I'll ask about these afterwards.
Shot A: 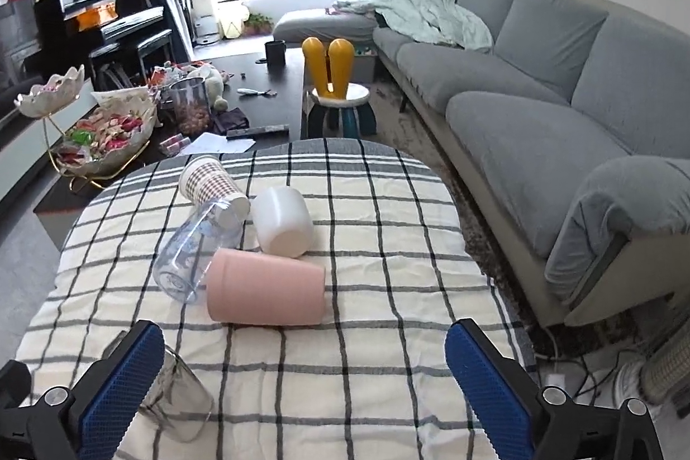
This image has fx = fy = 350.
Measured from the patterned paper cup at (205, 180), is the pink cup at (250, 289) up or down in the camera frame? down
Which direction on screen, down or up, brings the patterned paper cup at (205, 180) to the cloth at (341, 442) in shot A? down
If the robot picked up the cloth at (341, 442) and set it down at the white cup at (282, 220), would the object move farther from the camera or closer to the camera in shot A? farther
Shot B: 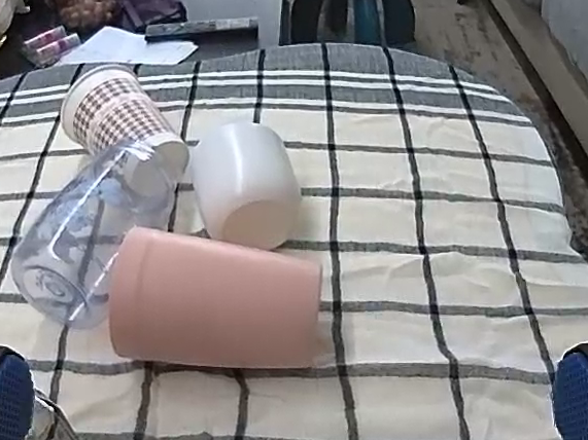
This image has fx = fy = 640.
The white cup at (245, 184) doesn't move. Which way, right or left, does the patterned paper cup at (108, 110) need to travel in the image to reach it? right
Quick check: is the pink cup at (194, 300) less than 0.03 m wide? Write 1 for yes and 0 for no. 0
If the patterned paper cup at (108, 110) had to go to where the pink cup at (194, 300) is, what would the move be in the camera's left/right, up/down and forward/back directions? right: 0.086 m, then down: 0.110 m, then back: 0.140 m
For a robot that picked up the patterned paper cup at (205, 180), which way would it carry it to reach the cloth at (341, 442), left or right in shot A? right
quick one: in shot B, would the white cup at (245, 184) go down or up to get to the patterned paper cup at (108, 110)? up
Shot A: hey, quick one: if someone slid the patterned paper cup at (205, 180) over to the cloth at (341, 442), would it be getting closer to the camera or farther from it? closer
